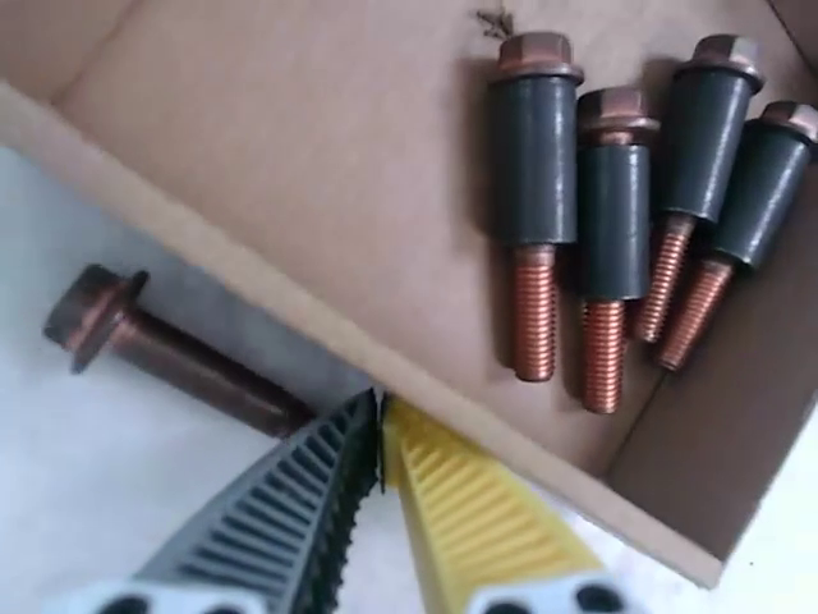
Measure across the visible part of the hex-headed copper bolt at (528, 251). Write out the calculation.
Actual size ~ 7.2 cm
Endpoints: (523, 380), (538, 32)
Apparent size = sqrt((538 - 523)**2 + (380 - 32)**2) = 348 px
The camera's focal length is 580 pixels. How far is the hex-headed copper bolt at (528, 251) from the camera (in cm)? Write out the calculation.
Distance = focal length * actual size / apparent size = 580 * 7.2 / 348 = 12.0 cm
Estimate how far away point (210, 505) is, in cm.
9.5
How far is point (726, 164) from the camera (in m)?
0.130
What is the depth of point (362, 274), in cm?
12.4
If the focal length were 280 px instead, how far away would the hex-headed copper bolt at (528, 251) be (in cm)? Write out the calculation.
Distance = focal length * actual size / apparent size = 280 * 7.2 / 348 = 5.8 cm
